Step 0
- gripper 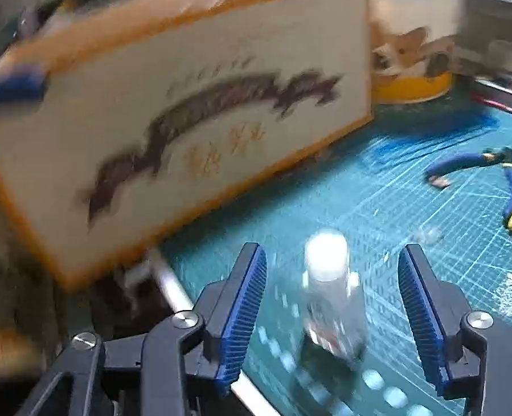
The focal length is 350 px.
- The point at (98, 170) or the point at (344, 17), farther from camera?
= point at (344, 17)
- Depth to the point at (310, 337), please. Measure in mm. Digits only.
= 190
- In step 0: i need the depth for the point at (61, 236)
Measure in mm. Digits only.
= 222
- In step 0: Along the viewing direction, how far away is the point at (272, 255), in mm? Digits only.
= 243
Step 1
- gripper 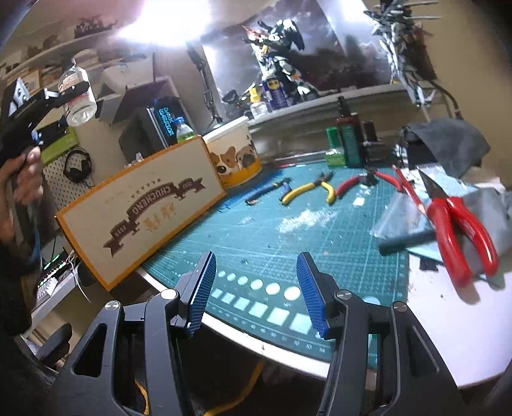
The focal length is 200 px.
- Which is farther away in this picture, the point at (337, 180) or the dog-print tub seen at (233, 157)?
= dog-print tub seen at (233, 157)
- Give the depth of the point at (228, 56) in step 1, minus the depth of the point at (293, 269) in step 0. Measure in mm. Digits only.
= 297
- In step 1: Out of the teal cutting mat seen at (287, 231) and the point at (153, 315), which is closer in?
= point at (153, 315)
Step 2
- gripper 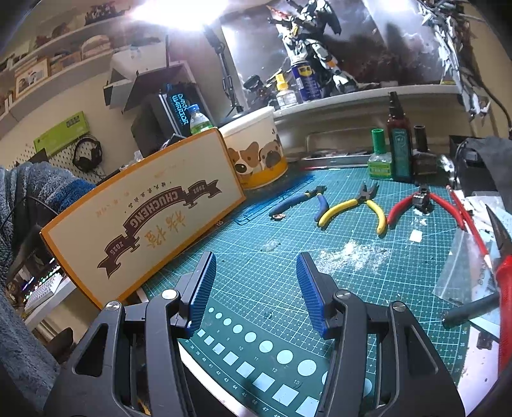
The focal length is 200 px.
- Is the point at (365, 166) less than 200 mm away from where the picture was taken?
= No
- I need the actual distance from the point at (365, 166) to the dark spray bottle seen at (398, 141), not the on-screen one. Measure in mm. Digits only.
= 118
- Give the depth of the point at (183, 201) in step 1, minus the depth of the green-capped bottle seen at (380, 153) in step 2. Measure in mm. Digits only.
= 112
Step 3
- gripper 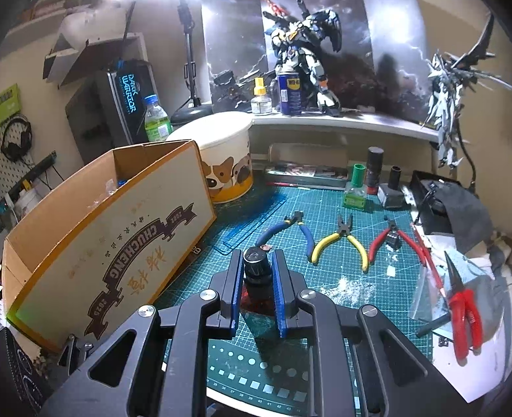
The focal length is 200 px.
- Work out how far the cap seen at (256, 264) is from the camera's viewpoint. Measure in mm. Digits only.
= 106
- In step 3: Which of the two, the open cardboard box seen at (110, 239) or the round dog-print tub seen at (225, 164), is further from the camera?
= round dog-print tub
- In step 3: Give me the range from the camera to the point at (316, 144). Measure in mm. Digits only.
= 473
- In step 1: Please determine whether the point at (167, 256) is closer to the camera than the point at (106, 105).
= Yes
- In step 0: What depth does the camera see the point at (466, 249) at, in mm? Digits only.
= 207
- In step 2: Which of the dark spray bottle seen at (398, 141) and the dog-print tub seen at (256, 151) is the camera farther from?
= dog-print tub
